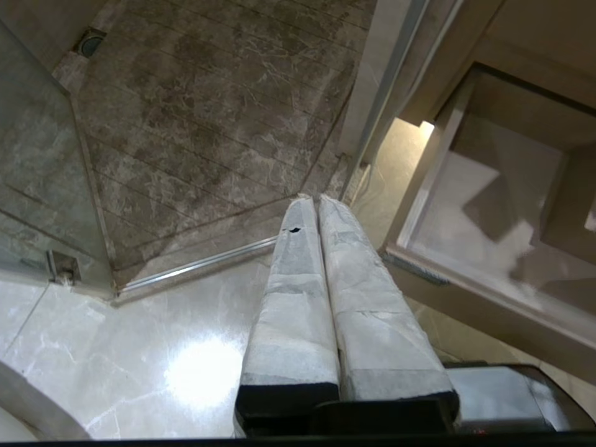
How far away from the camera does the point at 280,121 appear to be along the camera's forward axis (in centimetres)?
99.0

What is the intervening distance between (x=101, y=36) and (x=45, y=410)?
2.960ft

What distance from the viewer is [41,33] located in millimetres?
927

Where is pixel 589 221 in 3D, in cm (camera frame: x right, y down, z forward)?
(43.5, -0.3, 62.3)

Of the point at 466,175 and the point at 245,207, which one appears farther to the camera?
the point at 245,207

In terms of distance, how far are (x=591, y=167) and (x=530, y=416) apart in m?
0.42

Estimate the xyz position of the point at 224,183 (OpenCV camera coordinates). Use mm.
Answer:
(-174, -94, 941)

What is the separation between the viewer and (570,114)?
2.197ft

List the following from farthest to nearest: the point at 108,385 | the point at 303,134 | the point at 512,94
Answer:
the point at 303,134 → the point at 108,385 → the point at 512,94

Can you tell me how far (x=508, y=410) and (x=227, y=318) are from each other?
55.4 cm

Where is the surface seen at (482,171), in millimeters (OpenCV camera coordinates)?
(337, -96, 758)

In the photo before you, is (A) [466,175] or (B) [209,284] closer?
(A) [466,175]

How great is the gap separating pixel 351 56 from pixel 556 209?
1.983ft

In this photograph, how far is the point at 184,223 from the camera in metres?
0.92

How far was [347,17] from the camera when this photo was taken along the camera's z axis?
1074 mm

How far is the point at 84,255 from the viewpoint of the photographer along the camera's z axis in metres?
0.74

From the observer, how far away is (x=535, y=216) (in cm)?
74.5

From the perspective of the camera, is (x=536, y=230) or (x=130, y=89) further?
(x=130, y=89)

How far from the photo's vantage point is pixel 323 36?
3.466 feet

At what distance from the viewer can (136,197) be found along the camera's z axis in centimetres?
92.6

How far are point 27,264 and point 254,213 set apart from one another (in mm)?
472

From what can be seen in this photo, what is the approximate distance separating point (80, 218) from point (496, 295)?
0.76 m

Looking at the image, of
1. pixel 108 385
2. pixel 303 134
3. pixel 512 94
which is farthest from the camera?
pixel 303 134
